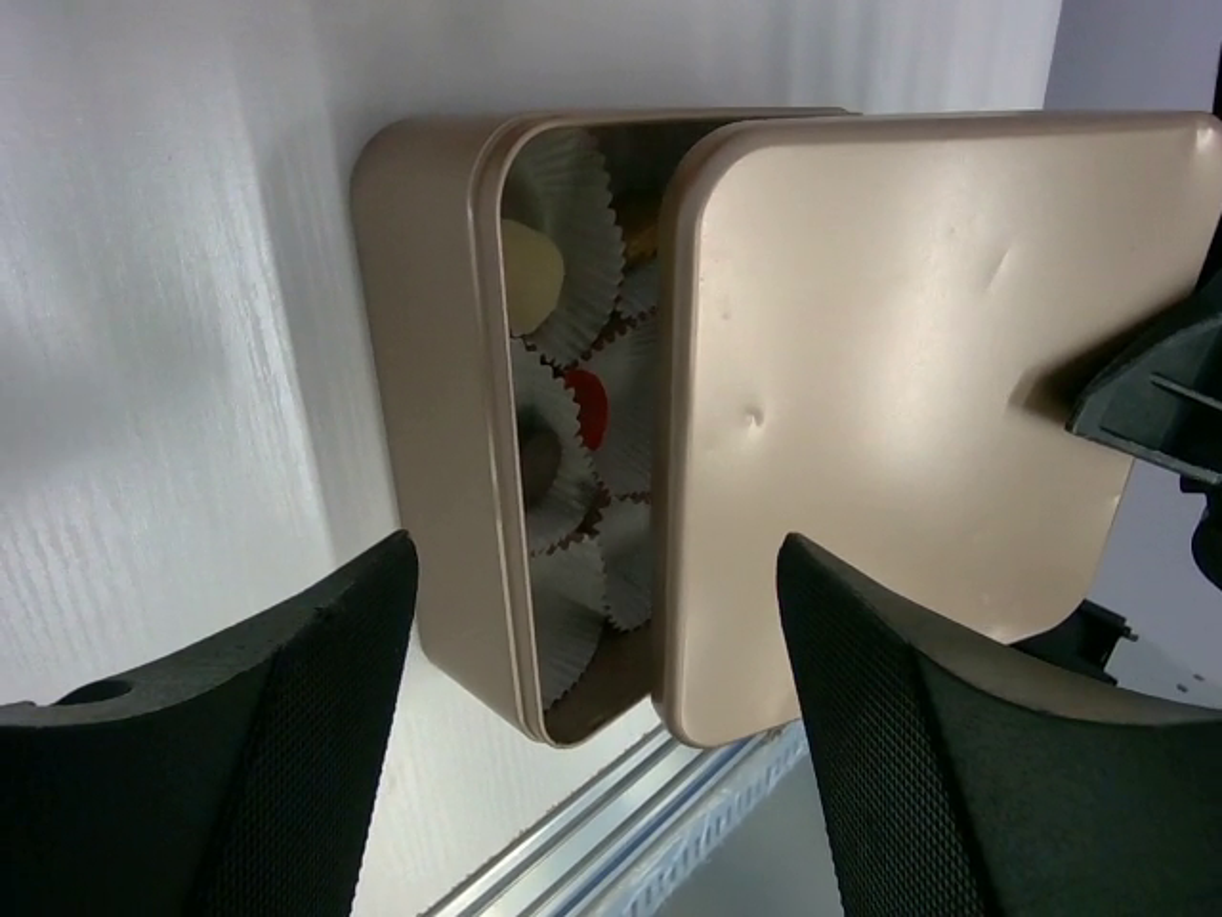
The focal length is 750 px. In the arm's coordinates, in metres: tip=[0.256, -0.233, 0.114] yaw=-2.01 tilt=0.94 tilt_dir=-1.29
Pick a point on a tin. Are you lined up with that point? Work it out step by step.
Tin: at (430, 404)
Going straight down, the gripper lands at: (345, 450)
Error right in the image ≈ 0.012 m
Error up in the image ≈ 0.016 m
Image right, in the arm's axes = (cos(yaw), sin(yaw)) = (cos(-2.01), sin(-2.01)) = (-0.425, -0.905)
Image up, in the arm's axes = (-sin(yaw), cos(yaw)) = (0.905, -0.425)
Move = error right × image right + error up × image up = 0.012 × (-0.425, -0.905) + 0.016 × (0.905, -0.425) = (0.009, -0.018) m
Goal = tip + move = (0.256, -0.233) + (0.009, -0.018) = (0.265, -0.251) m
Length of the move = √(0.009² + (-0.018)²) = 0.02012 m
Lined up (within 0.02 m)? 0.02012 ≥ 0.02, so no
